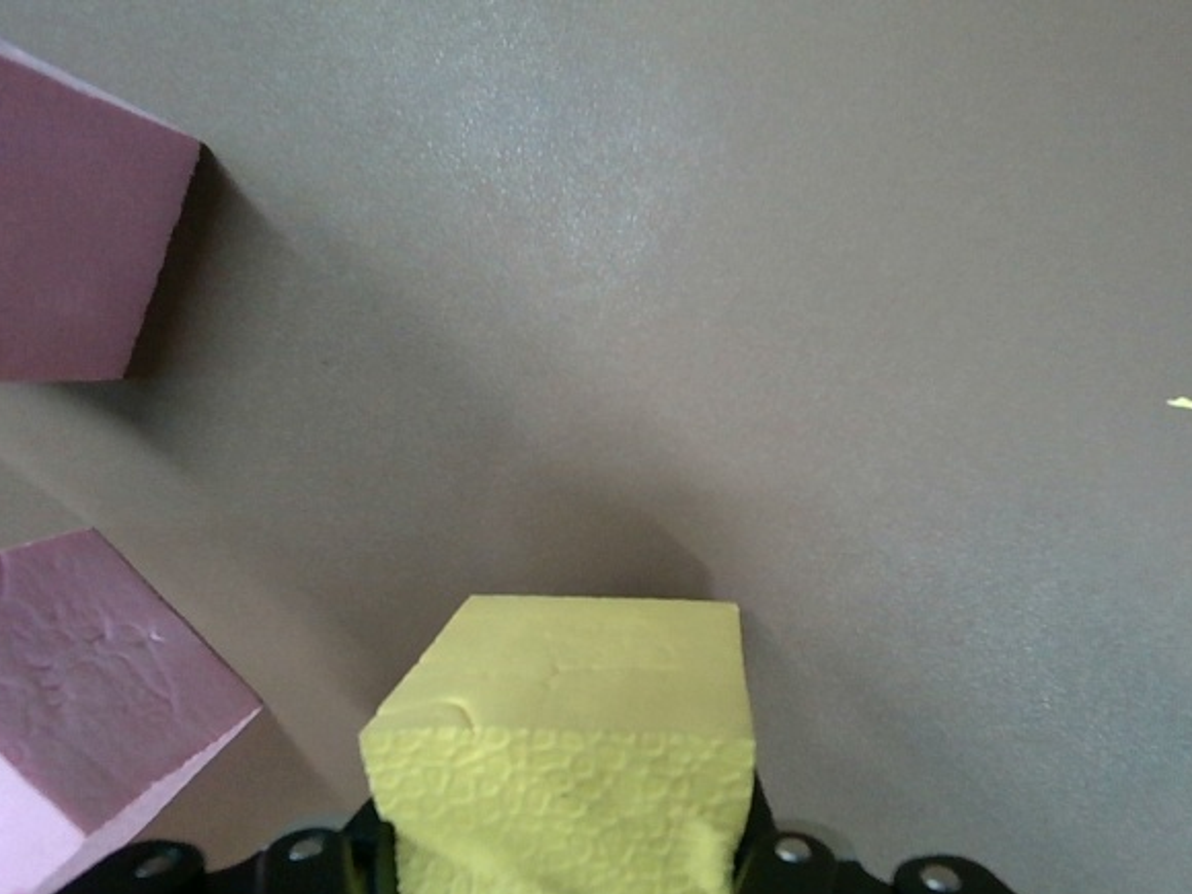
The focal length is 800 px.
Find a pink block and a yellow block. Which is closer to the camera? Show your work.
Pink block: at (79, 179), depth ≈ 15.1 cm
Yellow block: at (557, 759), depth ≈ 11.7 cm
Depths: 11.7 < 15.1
Closer: yellow block
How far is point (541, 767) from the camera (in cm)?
11.7
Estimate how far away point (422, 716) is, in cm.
12.1
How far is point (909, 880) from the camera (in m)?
0.110
